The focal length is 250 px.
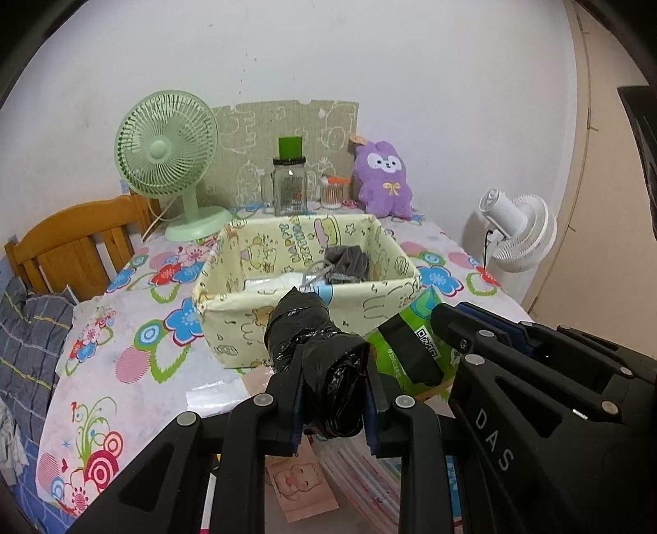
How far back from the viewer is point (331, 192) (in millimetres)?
588

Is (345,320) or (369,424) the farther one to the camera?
(345,320)

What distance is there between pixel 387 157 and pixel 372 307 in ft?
1.641

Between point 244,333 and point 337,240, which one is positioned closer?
point 244,333

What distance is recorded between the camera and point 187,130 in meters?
0.320

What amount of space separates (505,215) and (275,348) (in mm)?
777

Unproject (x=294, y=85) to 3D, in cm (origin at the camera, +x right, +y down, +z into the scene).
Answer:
(-9.0, -50.0, 47.4)

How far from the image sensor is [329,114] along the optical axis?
539 mm

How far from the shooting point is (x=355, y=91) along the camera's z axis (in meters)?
0.508

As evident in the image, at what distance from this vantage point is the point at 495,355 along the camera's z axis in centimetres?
7.8

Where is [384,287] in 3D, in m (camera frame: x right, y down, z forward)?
(0.042, 0.001, 0.199)

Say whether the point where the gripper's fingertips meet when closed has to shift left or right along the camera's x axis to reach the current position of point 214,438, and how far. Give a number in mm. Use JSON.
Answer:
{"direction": "left", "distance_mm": 36}

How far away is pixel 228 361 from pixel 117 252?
688 mm

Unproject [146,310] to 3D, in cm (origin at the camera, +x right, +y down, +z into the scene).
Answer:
(-27.3, 3.4, 30.0)

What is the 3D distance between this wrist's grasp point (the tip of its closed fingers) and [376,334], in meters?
0.041

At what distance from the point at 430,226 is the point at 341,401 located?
55.2 centimetres

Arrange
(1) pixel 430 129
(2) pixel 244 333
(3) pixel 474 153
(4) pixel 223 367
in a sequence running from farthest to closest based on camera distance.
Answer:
(3) pixel 474 153
(1) pixel 430 129
(4) pixel 223 367
(2) pixel 244 333

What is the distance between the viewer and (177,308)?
308 millimetres

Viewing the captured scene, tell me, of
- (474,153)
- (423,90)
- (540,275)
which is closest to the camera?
(423,90)

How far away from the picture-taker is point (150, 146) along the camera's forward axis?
30.3cm

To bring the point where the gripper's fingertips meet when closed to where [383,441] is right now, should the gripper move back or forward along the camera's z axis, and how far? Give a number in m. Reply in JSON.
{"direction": "back", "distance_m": 0.067}

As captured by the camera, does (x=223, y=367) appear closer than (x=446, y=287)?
Yes

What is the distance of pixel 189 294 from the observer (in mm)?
334

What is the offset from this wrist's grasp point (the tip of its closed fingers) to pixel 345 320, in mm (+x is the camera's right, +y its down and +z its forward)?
(13, -6, 85)

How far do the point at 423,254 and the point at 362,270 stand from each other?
182mm

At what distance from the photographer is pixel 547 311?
0.950m

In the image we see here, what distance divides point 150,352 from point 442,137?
0.858 metres
